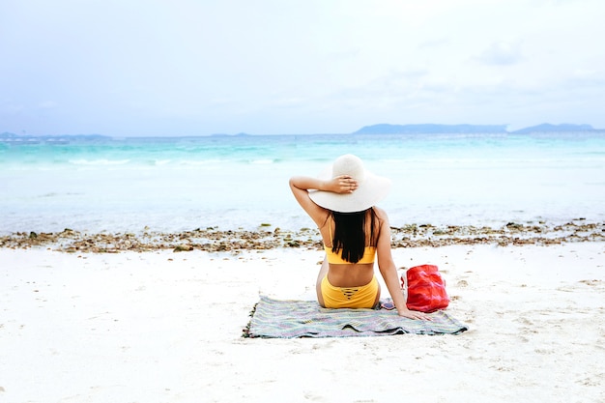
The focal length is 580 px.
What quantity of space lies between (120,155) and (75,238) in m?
30.6

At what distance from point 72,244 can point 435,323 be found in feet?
19.8

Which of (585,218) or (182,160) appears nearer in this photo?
(585,218)

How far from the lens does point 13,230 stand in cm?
1023

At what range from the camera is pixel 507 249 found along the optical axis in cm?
751

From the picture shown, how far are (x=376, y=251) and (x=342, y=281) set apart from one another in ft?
1.22

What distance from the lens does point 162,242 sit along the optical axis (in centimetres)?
872

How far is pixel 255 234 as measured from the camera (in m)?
9.23

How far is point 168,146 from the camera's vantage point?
4988 cm

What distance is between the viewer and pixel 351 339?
12.8 feet

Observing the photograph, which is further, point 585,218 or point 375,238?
point 585,218

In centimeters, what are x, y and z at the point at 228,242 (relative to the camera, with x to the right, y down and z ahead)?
(-108, 59, 848)

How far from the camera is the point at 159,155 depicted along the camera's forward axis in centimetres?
3762

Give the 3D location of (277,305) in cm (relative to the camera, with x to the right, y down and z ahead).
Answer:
(-21, 88, 488)

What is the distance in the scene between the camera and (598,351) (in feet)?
11.7

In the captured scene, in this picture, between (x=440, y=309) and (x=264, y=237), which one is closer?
(x=440, y=309)

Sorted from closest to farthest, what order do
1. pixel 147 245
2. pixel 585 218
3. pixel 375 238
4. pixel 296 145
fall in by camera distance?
pixel 375 238, pixel 147 245, pixel 585 218, pixel 296 145

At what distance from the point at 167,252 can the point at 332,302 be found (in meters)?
3.57

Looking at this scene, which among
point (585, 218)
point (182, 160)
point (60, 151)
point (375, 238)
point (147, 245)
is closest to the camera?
point (375, 238)

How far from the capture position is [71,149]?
1688 inches

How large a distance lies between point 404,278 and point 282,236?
446 centimetres

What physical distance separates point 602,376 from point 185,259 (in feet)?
16.6

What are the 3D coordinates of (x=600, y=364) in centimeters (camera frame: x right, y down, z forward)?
(172, 94, 334)
